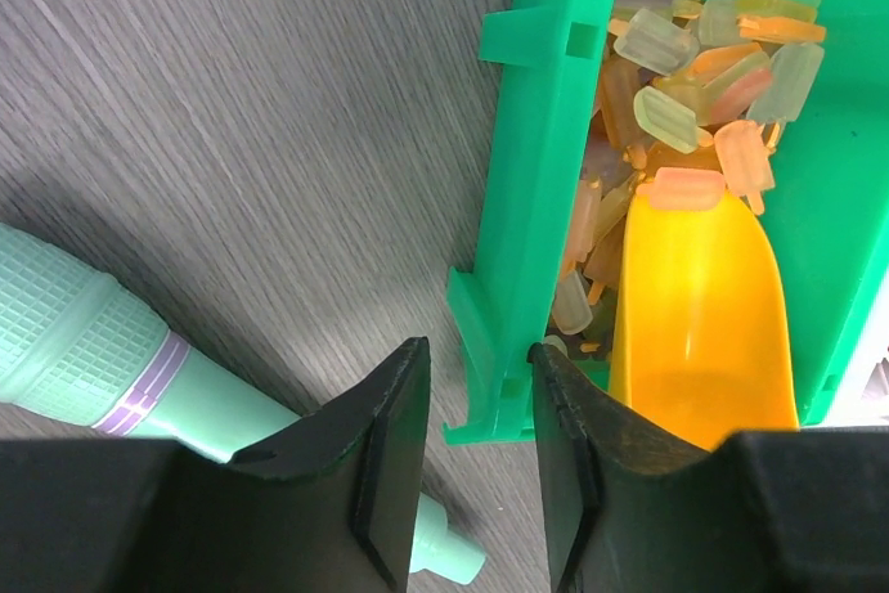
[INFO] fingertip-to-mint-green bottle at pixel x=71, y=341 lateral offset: 115 millimetres to the left
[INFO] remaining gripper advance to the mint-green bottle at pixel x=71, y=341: 6 millimetres
